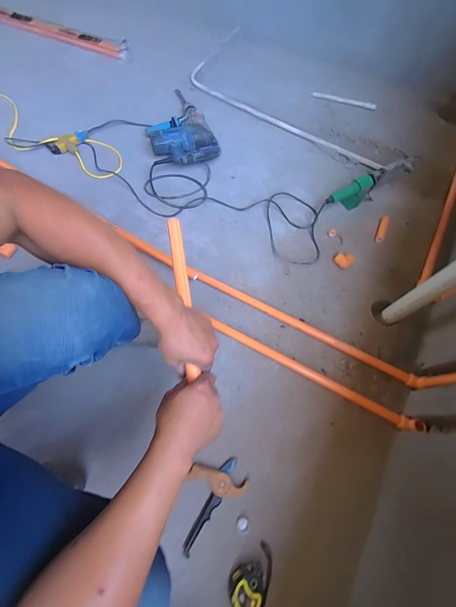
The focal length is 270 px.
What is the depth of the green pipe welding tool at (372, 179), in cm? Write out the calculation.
Edge pixels: (334, 203), (406, 158)
Actual size across the line of sight ≈ 30.8 cm
Size in pixels = √((406 − 334)² + (203 − 158)²) = 85 px
Depth = focal length × actual size ÷ size in pixels = 270 × 30.8 ÷ 85 = 97.8 cm
